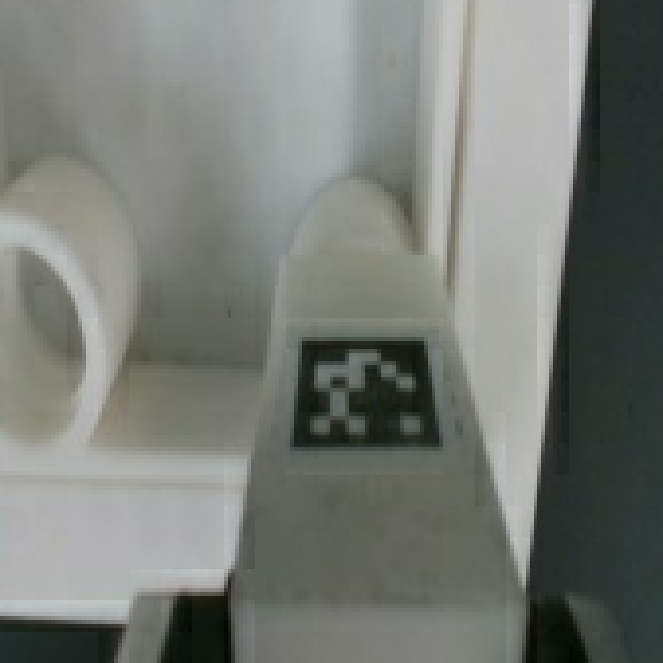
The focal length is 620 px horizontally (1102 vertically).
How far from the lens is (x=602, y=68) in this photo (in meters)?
0.143

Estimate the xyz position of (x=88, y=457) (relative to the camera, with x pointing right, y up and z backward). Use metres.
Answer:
(-0.053, -0.015, -0.135)

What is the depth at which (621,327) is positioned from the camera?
0.157 meters

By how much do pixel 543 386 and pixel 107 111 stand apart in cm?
10.3

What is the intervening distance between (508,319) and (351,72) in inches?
1.86

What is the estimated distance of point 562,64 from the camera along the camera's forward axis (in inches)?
4.49

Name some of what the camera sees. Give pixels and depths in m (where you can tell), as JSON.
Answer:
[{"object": "square tag", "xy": [362, 398]}, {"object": "round peg", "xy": [37, 304], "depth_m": 0.149}]

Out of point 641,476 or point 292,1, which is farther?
point 641,476

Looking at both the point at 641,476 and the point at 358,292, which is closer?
the point at 358,292

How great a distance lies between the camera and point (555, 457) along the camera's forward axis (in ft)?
0.542

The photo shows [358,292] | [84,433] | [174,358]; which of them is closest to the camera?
[358,292]

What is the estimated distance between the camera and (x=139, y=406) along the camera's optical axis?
14.5 centimetres

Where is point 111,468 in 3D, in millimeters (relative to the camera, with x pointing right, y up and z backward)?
(-48, -17, -135)

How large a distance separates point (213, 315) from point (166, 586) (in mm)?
38

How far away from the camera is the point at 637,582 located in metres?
0.175

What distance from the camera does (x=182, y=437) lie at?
0.140 m

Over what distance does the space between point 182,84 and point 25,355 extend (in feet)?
0.168

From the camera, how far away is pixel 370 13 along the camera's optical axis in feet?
0.453
